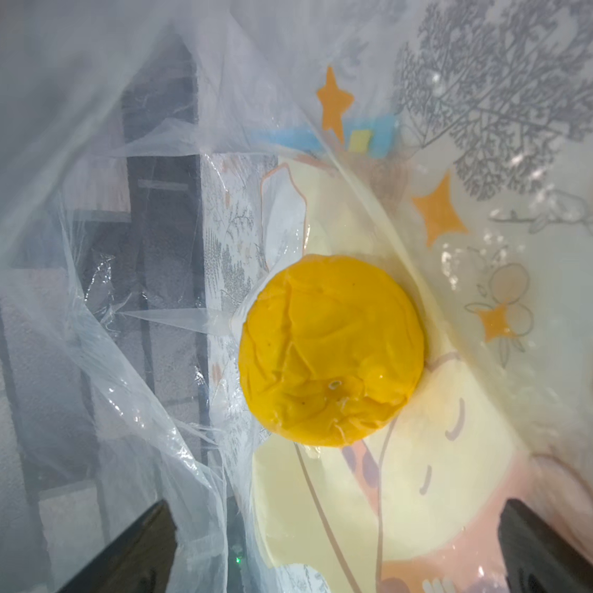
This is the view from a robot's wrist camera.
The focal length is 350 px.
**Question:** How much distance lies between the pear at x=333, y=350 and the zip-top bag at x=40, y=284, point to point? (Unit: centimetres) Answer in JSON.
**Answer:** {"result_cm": 58.0}

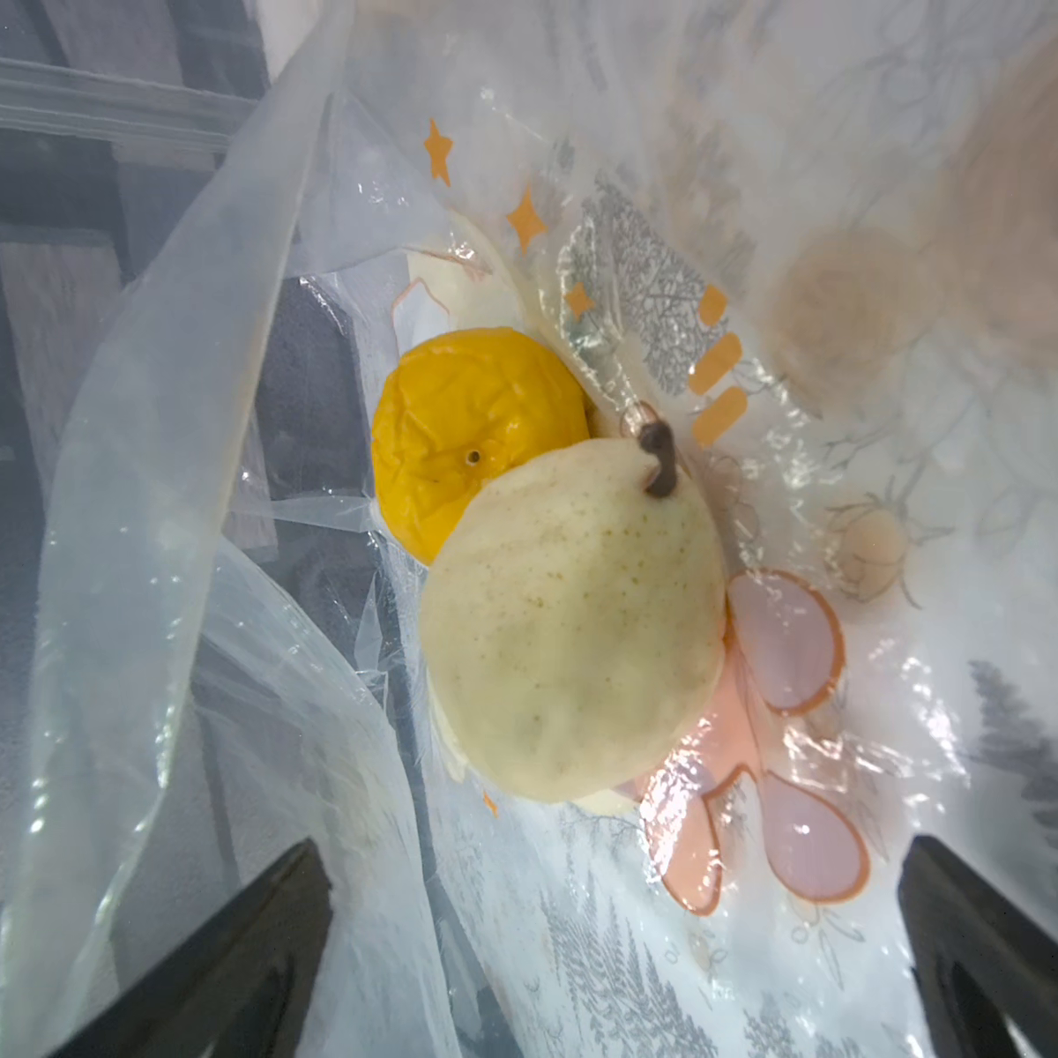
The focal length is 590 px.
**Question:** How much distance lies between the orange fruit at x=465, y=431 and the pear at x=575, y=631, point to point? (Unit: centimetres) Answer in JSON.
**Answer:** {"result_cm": 7.1}

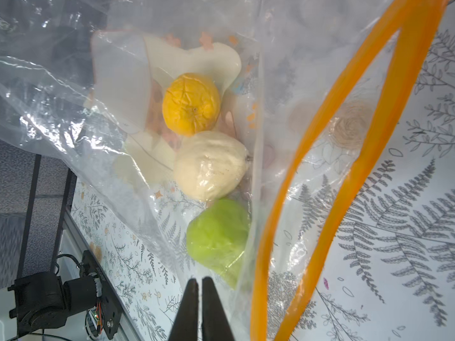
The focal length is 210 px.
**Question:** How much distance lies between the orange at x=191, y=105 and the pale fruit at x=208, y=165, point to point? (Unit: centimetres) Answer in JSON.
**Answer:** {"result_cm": 6.3}

